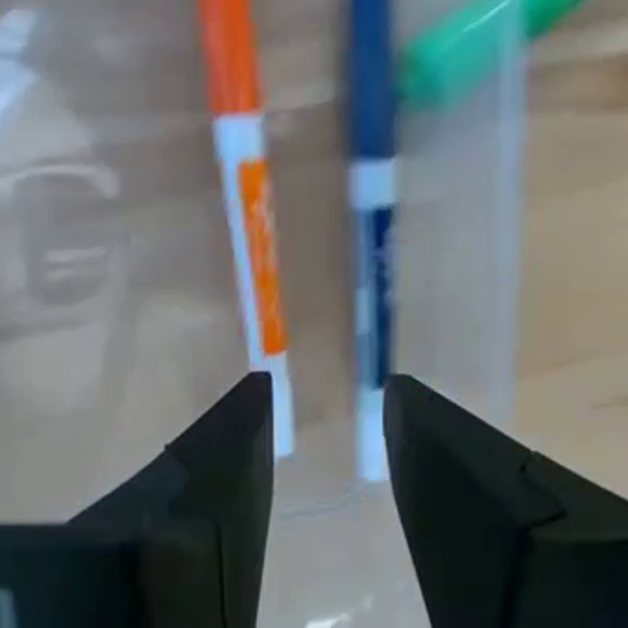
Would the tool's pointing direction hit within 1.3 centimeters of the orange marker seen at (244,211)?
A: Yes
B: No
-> B
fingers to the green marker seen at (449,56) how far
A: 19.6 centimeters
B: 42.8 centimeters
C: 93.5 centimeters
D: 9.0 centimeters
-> D
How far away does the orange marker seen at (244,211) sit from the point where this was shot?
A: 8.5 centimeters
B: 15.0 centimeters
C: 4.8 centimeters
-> B
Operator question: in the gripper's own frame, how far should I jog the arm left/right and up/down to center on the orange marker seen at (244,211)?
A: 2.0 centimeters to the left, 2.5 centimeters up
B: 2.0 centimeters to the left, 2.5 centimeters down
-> A
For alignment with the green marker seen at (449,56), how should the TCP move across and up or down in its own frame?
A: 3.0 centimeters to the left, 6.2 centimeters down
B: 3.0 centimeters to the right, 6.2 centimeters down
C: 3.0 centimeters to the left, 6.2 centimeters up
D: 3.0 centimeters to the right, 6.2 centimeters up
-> D
